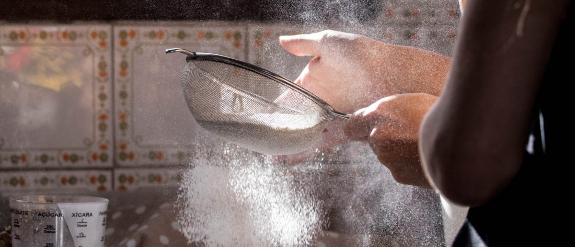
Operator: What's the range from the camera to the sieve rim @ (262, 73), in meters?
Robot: About 0.78 m.
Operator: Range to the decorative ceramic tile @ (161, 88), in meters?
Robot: About 0.93 m.
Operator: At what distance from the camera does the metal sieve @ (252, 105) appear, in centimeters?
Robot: About 80 cm.
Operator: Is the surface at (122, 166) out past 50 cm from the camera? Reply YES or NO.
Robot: YES.
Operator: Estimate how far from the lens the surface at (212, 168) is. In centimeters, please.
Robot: About 90 cm.
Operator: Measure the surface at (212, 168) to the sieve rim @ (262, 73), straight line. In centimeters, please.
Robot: About 18 cm.
